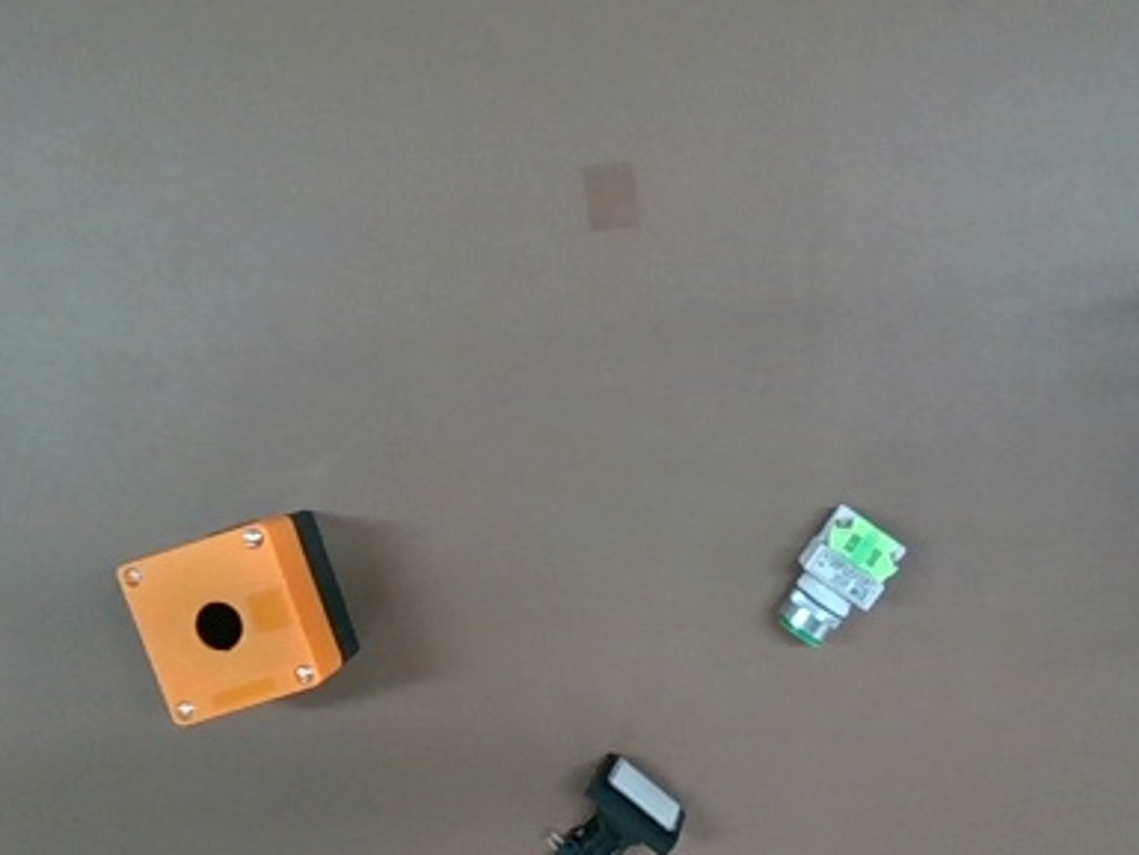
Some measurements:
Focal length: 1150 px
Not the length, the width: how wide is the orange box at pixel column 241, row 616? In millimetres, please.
86
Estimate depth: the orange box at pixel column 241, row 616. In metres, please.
0.503
